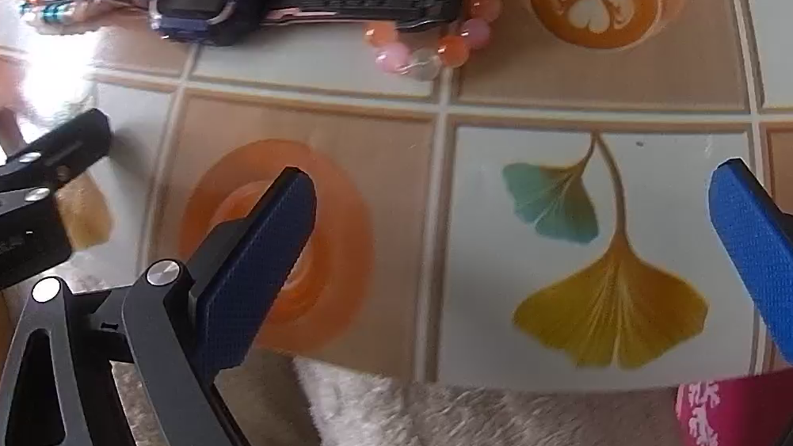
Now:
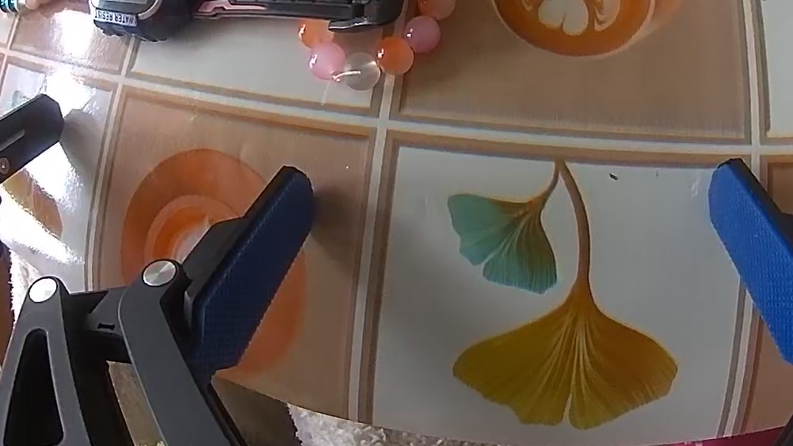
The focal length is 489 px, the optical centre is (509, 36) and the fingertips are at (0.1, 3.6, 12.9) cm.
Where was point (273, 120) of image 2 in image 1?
[341, 111]
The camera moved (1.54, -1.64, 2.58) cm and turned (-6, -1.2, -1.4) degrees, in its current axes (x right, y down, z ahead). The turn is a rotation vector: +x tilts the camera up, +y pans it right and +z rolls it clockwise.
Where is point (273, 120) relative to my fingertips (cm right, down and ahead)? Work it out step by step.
Same point in image 1: (341, 111)
Lens distortion: too large to triangulate
Depth ≈ 12.2 cm
Right of the camera ≈ -6.5 cm
Down from the camera ≈ 2.3 cm
Offset = (right, down, depth) − fingertips = (-6.5, 2.3, 12.2) − (0.1, 3.6, 12.9) = (-6.6, -1.3, -0.7) cm
Between the fingers? no
